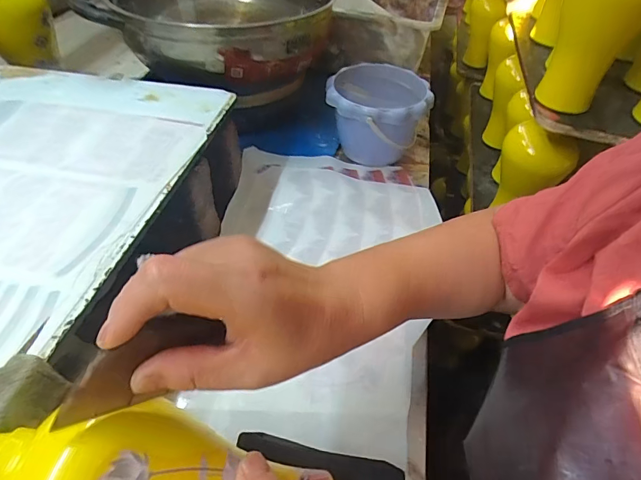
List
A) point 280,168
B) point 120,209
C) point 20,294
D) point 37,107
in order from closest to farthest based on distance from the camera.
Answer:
1. point 20,294
2. point 120,209
3. point 37,107
4. point 280,168

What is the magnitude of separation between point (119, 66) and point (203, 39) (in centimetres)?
37.7

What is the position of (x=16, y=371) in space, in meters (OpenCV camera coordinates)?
(-0.177, 0.077, 0.258)

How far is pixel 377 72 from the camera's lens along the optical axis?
712 mm

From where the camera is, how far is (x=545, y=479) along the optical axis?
0.677 ft

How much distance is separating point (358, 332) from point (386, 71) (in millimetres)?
580

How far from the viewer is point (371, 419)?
1.286ft

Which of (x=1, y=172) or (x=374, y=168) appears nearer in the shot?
(x=1, y=172)

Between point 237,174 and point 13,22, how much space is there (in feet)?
1.225

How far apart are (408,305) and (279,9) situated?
0.766 m

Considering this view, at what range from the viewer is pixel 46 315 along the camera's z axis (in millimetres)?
318

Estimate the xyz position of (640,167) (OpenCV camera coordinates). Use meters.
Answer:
(0.180, -0.041, 0.218)

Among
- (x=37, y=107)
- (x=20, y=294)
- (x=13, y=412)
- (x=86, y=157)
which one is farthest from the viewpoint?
(x=37, y=107)

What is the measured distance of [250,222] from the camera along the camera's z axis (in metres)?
0.583

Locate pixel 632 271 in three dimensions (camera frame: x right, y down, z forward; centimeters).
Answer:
(17.7, 1.8, 22.0)

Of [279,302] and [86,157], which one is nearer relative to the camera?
[279,302]

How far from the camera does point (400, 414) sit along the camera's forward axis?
0.394m

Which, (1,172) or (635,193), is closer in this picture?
(635,193)

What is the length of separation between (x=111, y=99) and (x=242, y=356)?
452 millimetres

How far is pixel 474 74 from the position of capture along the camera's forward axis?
126.4 cm

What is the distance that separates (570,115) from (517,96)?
0.237m

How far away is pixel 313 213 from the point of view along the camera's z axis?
0.595 metres

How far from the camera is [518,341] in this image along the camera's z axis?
11.35 inches
